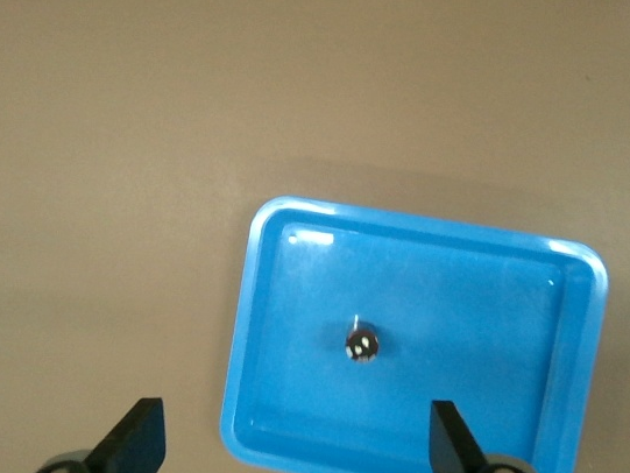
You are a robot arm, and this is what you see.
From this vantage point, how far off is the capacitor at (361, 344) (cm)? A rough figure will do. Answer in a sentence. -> Looking through the camera, the capacitor at (361, 344) is about 40cm away.
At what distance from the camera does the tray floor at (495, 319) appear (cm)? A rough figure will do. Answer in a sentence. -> The estimated depth of the tray floor at (495, 319) from the camera is 44cm.
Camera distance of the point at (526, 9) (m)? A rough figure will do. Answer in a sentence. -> The distance between the lens and the point at (526, 9) is 0.44m.
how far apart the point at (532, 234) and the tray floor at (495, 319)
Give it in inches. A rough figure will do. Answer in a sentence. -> Going straight from the point at (532, 234) to the tray floor at (495, 319) covers 4in.
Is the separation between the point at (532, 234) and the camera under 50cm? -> Yes.
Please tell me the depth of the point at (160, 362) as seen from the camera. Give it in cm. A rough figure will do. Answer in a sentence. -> Along the camera's viewing axis, the point at (160, 362) is 47cm out.
